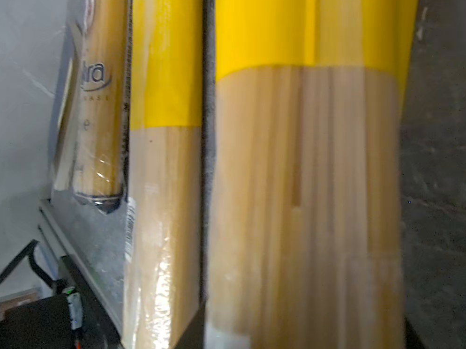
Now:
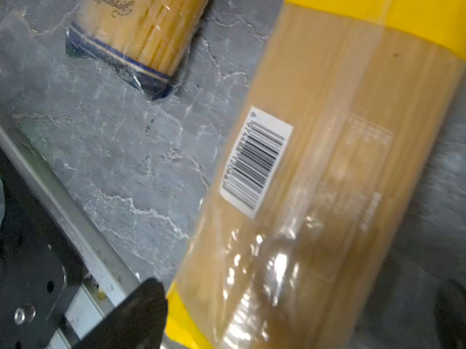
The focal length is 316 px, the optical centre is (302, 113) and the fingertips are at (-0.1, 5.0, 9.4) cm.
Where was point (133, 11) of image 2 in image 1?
[85, 169]
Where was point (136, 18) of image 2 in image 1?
[86, 172]
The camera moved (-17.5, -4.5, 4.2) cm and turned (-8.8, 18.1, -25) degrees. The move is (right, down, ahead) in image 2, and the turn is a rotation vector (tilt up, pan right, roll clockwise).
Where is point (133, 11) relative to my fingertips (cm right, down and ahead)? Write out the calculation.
Same point in image 1: (85, 169)
Lens distortion: small
Corrected for the turn = (85, 169) rotated by (8.8, -18.1, 25) degrees = (-105, -27)
Disparity in x = -105 - 133 = -238 px
Pixels from centre = -105 - 302 = -407 px
Depth = (focal length × move right - pixels from centre × move ahead) / disparity = (316 × (-17.5) - (-407) × 4.2) / (-238) = (-5530 - (-1709.4)) / (-238) = -3820.6 / (-238) = 16.1 cm
Right of the camera ≈ -8.6 cm
Down from the camera ≈ -4.9 cm
Offset = (right, down, depth) - fingertips = (-8.6, -4.9, 16.1) - (-0.1, 5.0, 9.4) = (-8.5, -9.9, 6.7) cm
If I closed now, would that point be between the fingertips? no
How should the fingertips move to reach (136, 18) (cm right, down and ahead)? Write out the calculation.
Same point in image 1: (86, 172)
Lens distortion: small
Corrected for the turn = (86, 172) rotated by (8.8, -18.1, 25) degrees = (-104, -23)
Disparity in x = -104 - 136 = -240 px
Pixels from centre = -104 - 302 = -406 px
Depth = (focal length × move right - pixels from centre × move ahead) / disparity = (316 × (-17.5) - (-406) × 4.2) / (-240) = (-5530 - (-1705.2)) / (-240) = -3824.8 / (-240) = 15.9 cm
Right of the camera ≈ -8.3 cm
Down from the camera ≈ -4.5 cm
Offset = (right, down, depth) - fingertips = (-8.3, -4.5, 15.9) - (-0.1, 5.0, 9.4) = (-8.2, -9.5, 6.5) cm
If I closed now, would that point be between the fingertips? no
